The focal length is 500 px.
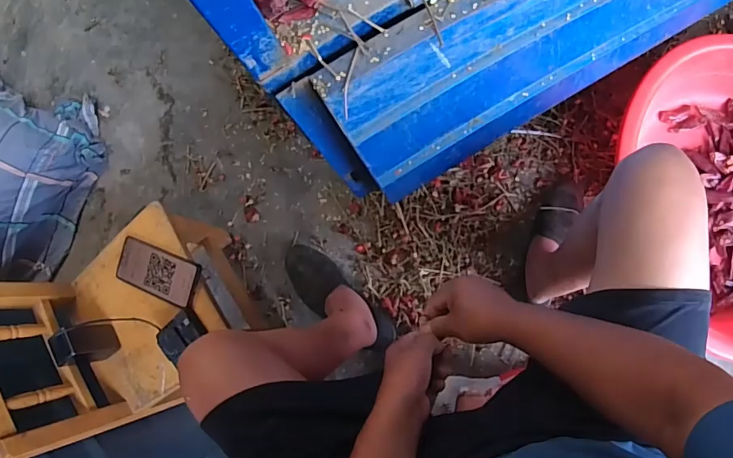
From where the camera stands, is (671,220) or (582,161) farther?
(582,161)

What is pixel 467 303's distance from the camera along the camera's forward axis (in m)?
0.536

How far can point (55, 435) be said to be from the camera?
0.600m

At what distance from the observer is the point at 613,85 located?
38.71 inches

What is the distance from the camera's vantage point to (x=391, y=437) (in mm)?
482

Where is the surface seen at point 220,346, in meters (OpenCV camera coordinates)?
(-0.180, 0.141, 0.577)

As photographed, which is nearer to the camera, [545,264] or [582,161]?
[545,264]

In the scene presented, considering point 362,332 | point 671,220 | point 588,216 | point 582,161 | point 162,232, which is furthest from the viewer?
point 582,161

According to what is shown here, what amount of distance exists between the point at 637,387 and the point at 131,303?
2.481ft

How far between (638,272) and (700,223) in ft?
0.332

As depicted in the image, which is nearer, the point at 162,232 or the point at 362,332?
the point at 162,232

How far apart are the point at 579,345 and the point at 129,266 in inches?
27.41

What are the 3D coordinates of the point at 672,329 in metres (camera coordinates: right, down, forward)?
(0.311, 0.103, 0.432)

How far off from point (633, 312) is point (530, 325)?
116 millimetres

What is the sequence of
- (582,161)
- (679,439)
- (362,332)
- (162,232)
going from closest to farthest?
1. (679,439)
2. (162,232)
3. (362,332)
4. (582,161)

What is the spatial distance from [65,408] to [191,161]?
644 mm

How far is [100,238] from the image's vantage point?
45.73 inches

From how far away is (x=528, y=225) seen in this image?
0.981 metres

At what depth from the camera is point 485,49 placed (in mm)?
523

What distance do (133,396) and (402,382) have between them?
1.718 ft

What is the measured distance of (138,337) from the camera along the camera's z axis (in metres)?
0.771

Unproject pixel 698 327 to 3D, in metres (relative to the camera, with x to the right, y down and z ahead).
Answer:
(0.352, 0.105, 0.438)

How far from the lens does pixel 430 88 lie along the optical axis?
54.6 cm
